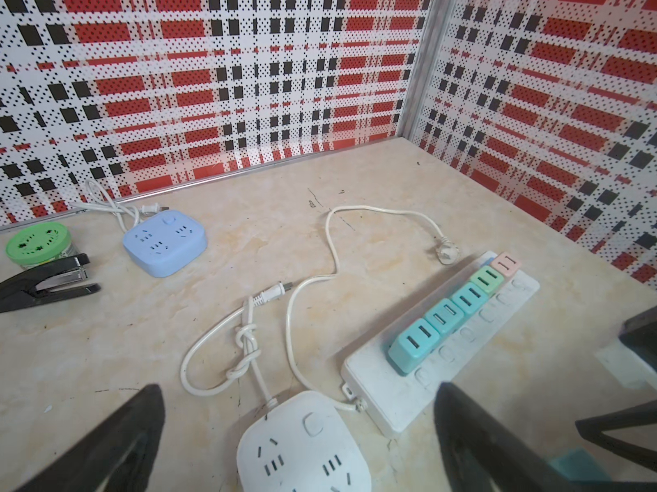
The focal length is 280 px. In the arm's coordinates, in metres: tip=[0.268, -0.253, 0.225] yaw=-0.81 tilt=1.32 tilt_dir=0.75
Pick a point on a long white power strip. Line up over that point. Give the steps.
Long white power strip: pixel (396, 395)
Spot straight below the gripper: below the picture
Gap right in the picture ≈ 0.104 m
Gap up in the picture ≈ 0.075 m
Picture right, in the arm's axes = (cos(yaw), sin(yaw)) = (cos(-0.81), sin(-0.81)) = (0.689, -0.724)
Picture up, in the arm's axes = (-sin(yaw), cos(yaw)) = (0.724, 0.689)
Move = gap right × picture right + gap up × picture up = 0.104 × (0.689, -0.724) + 0.075 × (0.724, 0.689) = (0.126, -0.024) m
New position = tip + move = (0.268, -0.253) + (0.126, -0.024) = (0.394, -0.277) m
Distance to move = √(0.126² + (-0.024)²) = 0.128 m
Lined up before moving (within 0.02 m)? 0.128 ≥ 0.02, so no
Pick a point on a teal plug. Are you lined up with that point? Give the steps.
Teal plug: pixel (417, 340)
Spot straight below the gripper: below the picture
Gap right in the picture ≈ 0.121 m
Gap up in the picture ≈ 0.104 m
Picture right, in the arm's axes = (cos(yaw), sin(yaw)) = (cos(-0.81), sin(-0.81)) = (0.689, -0.724)
Picture up, in the arm's axes = (-sin(yaw), cos(yaw)) = (0.724, 0.689)
Move = gap right × picture right + gap up × picture up = 0.121 × (0.689, -0.724) + 0.104 × (0.724, 0.689) = (0.159, -0.016) m
New position = tip + move = (0.268, -0.253) + (0.159, -0.016) = (0.427, -0.269) m
Distance to move = √(0.159² + (-0.016)²) = 0.160 m
Lined up (within 0.02 m)? 0.160 ≥ 0.02, so no
